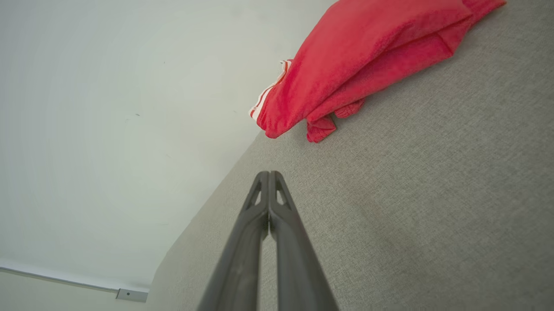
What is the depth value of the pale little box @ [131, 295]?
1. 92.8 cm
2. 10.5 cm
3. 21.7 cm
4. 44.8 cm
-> 1.
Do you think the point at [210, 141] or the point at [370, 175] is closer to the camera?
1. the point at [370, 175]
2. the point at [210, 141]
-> 1.
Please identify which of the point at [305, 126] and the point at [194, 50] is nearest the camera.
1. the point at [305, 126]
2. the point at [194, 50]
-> 1.
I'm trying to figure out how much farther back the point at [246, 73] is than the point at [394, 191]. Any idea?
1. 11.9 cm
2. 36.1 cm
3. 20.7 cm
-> 2.
